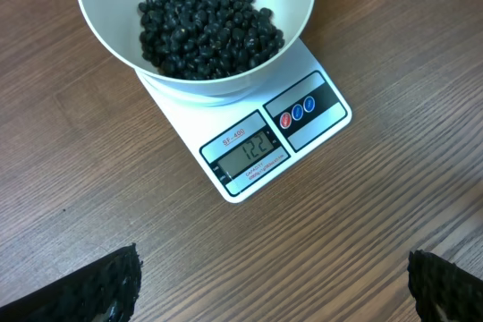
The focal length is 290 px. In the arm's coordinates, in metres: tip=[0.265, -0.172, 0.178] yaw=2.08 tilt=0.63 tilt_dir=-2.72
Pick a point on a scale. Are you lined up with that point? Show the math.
Scale: at (249, 137)
Spot straight below the gripper: (267, 230)
Offset right in the picture ~ -0.018 m
Offset up in the picture ~ 0.086 m
Picture right, in the arm's axes = (cos(yaw), sin(yaw)) = (cos(2.08), sin(2.08)) = (-0.487, 0.873)
Picture up, in the arm's axes = (-sin(yaw), cos(yaw)) = (-0.873, -0.487)
Move = offset right * picture right + offset up * picture up = -0.018 * (-0.487, 0.873) + 0.086 * (-0.873, -0.487) = (-0.066, -0.058) m
New position = tip + move = (0.265, -0.172) + (-0.066, -0.058) = (0.199, -0.230) m
Distance to move = sqrt((-0.066)**2 + (-0.058)**2) = 0.088 m
Lined up (within 0.02 m)? 0.088 >= 0.02, so no
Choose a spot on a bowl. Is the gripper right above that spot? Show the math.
Bowl: at (113, 16)
Spot straight below the gripper: (267, 230)
Offset right in the picture ~ -0.123 m
Offset up in the picture ~ 0.163 m
Picture right, in the arm's axes = (cos(yaw), sin(yaw)) = (cos(2.08), sin(2.08)) = (-0.487, 0.873)
Picture up, in the arm's axes = (-sin(yaw), cos(yaw)) = (-0.873, -0.487)
Move = offset right * picture right + offset up * picture up = -0.123 * (-0.487, 0.873) + 0.163 * (-0.873, -0.487) = (-0.082, -0.187) m
New position = tip + move = (0.265, -0.172) + (-0.082, -0.187) = (0.183, -0.359) m
Distance to move = sqrt((-0.082)**2 + (-0.187)**2) = 0.204 m
Lined up (within 0.02 m)? 0.204 >= 0.02, so no
